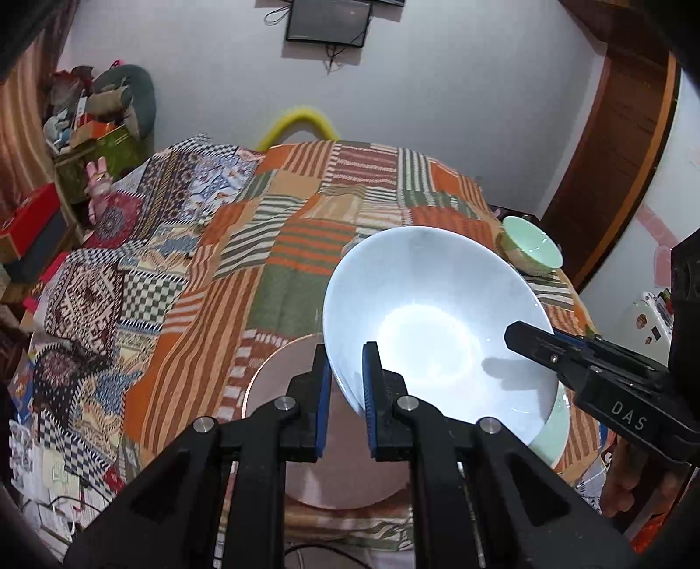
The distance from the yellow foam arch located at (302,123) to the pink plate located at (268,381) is 147.1 cm.
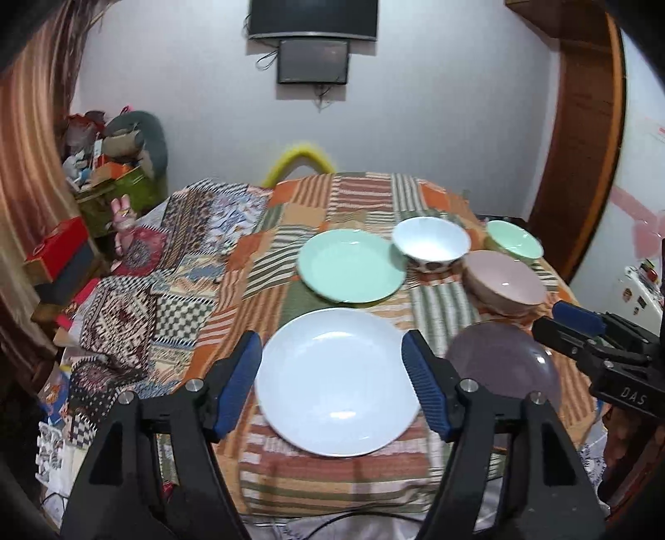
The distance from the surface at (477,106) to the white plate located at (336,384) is 197.9 cm.
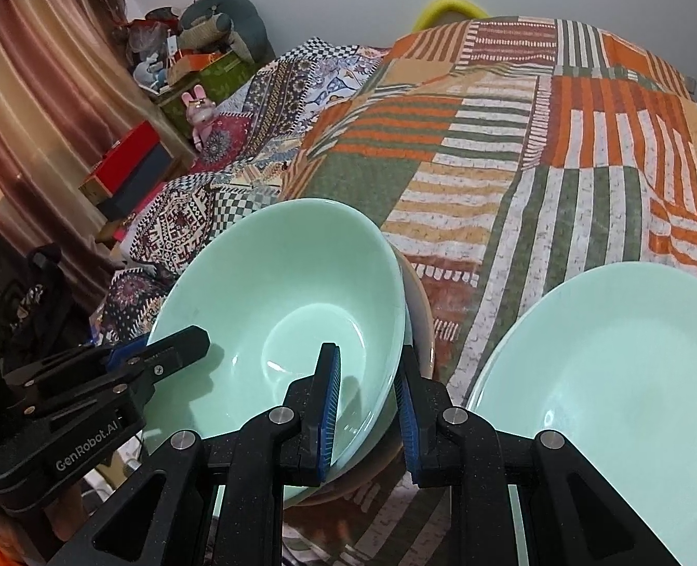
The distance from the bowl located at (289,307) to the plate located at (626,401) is 18.9 cm.
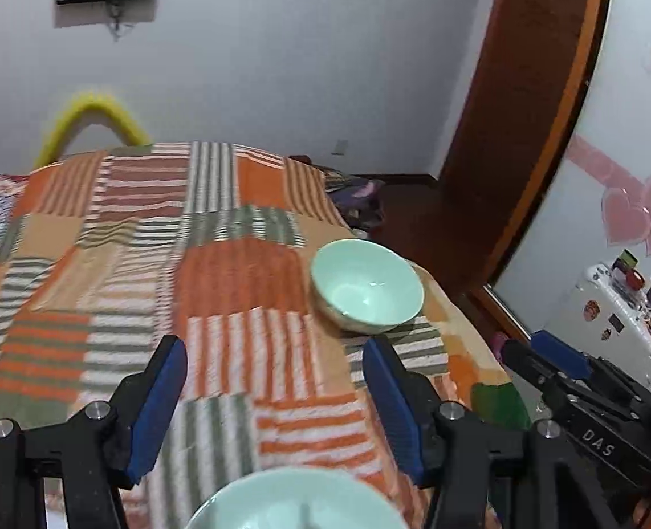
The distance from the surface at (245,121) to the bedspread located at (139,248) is 119.6 cm.
